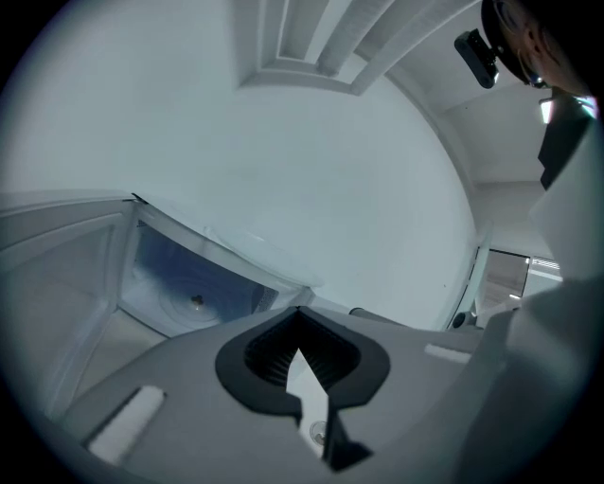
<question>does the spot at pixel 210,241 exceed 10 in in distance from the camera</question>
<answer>no</answer>
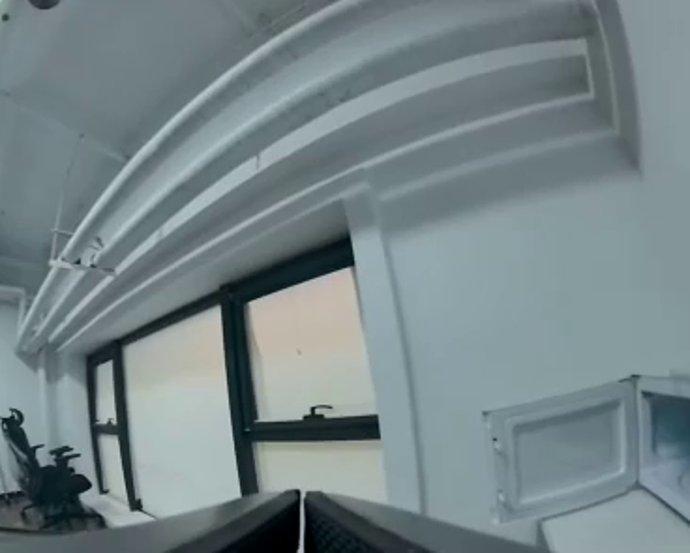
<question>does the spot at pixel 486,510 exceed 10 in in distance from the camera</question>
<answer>yes</answer>
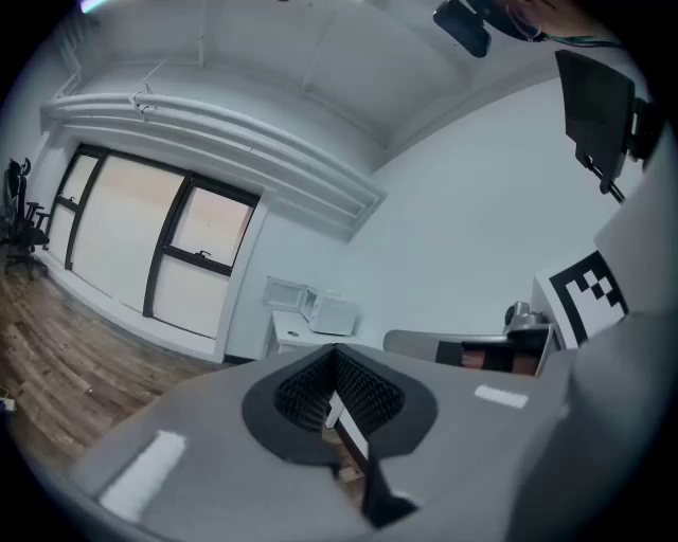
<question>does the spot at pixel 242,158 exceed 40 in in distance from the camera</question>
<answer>yes</answer>
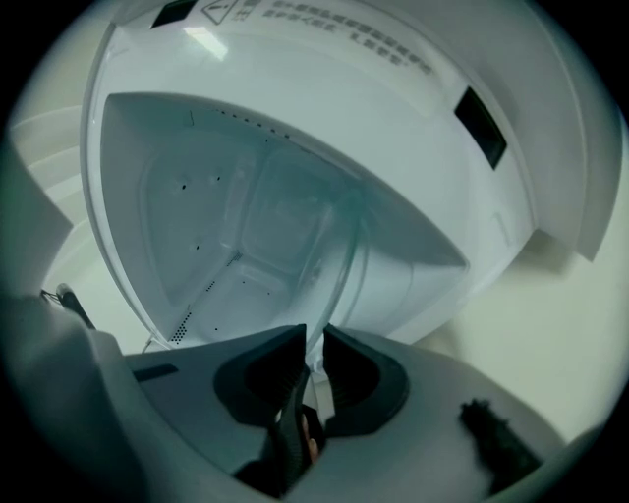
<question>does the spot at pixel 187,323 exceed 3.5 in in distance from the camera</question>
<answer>yes</answer>
